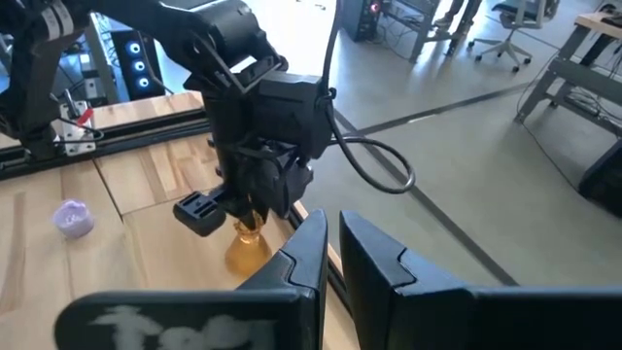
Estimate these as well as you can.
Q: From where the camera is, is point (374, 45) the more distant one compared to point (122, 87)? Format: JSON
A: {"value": true}
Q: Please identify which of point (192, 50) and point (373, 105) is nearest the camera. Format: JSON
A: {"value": "point (192, 50)"}
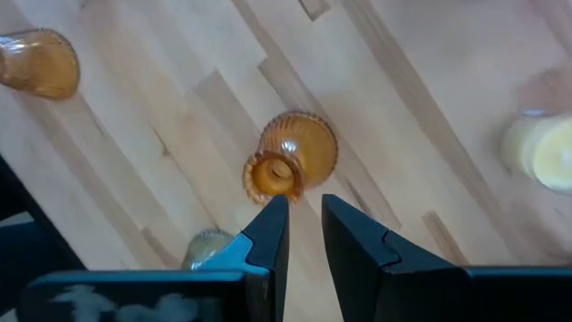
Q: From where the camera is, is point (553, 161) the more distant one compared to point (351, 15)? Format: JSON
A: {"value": false}
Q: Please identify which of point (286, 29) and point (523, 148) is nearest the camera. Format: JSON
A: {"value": "point (523, 148)"}
